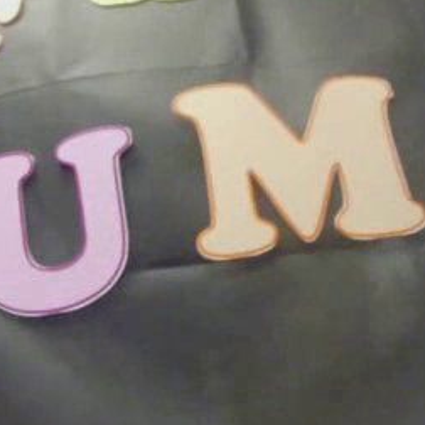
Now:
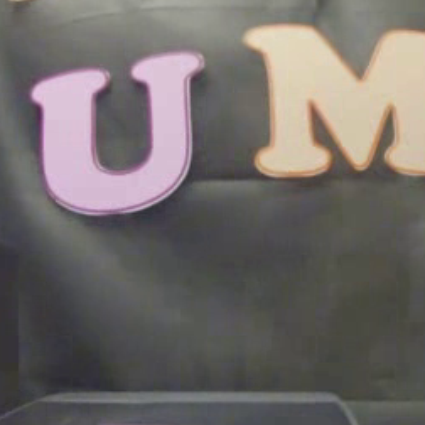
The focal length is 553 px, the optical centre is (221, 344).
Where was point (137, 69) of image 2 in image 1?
[62, 150]
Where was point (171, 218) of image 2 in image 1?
[115, 313]
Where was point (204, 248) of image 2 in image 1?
[155, 342]
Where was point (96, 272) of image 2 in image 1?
[44, 375]
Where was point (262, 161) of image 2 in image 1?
[204, 244]
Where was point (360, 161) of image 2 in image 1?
[308, 231]
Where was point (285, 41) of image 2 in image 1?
[217, 104]
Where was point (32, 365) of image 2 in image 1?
out of view
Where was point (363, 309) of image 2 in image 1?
[329, 389]
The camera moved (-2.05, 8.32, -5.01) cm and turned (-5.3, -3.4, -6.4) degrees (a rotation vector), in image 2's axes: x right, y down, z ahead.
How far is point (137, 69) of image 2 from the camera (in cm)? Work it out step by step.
Same point in image 1: (62, 150)
Lens distortion: too large to triangulate
Depth ≈ 82.9 cm
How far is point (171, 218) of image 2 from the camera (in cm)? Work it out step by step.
Same point in image 1: (115, 313)
Lens distortion: too large to triangulate
Depth ≈ 84.8 cm
